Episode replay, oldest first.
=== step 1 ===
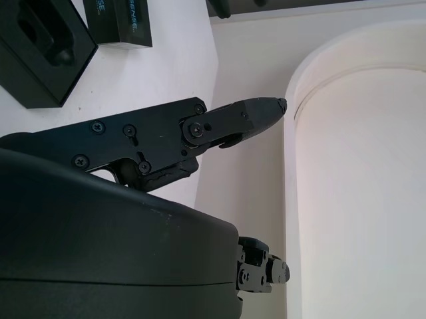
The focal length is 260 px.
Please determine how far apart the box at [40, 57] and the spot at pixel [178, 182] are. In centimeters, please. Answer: 45.0 centimetres
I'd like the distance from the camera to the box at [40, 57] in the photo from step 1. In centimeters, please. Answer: 20.2 centimetres
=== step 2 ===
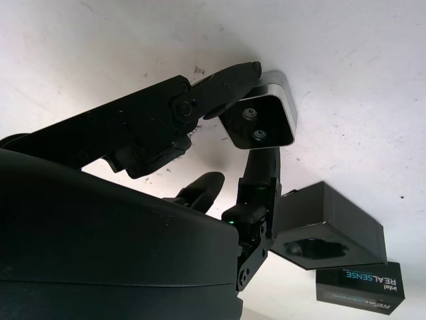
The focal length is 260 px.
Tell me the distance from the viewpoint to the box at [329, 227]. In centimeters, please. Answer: 19.6 centimetres
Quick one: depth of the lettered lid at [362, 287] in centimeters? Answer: 29.7 centimetres
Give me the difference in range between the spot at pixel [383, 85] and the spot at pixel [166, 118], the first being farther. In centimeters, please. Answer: 5.0 centimetres
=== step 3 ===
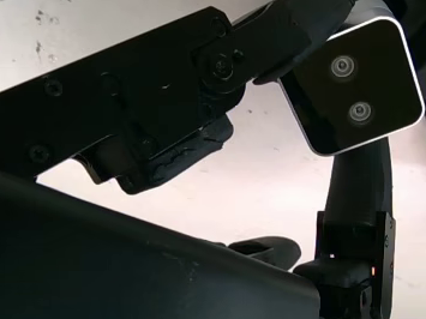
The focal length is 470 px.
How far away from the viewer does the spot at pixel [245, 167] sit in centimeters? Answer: 36.4 centimetres
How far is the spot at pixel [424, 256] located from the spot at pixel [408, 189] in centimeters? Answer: 18.1 centimetres
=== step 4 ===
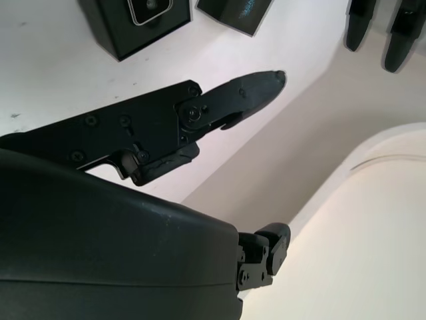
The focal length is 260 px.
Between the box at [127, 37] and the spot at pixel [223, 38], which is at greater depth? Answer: the spot at pixel [223, 38]
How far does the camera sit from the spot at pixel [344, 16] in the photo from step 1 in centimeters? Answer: 138.1 centimetres
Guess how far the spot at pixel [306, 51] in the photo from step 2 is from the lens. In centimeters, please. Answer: 13.5 centimetres
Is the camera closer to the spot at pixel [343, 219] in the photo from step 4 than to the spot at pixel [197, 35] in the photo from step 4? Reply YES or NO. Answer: NO
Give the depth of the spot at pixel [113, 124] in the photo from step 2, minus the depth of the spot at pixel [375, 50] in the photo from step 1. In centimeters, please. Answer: -106.6 centimetres
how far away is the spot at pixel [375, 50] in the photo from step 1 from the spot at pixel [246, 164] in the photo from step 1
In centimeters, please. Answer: 76.4 centimetres
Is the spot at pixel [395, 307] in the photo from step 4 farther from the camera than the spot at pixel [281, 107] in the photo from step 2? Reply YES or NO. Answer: YES
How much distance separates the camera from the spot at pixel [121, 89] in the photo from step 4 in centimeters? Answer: 30.1 centimetres
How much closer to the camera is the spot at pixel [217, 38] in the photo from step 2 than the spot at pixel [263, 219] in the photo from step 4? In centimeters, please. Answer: 91.4 centimetres
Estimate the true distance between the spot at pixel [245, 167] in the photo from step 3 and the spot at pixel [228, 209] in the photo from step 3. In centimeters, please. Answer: 7.6 centimetres
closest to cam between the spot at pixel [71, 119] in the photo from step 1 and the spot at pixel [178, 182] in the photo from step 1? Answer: the spot at pixel [71, 119] in the photo from step 1
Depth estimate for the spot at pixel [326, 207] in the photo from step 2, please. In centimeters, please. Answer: 20.1 centimetres
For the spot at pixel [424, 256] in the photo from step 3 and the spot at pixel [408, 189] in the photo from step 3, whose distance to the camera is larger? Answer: the spot at pixel [424, 256] in the photo from step 3
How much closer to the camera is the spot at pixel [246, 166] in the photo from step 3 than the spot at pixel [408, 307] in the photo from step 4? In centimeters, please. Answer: 49.2 centimetres
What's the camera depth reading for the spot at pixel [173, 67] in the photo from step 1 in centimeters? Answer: 58.2 centimetres
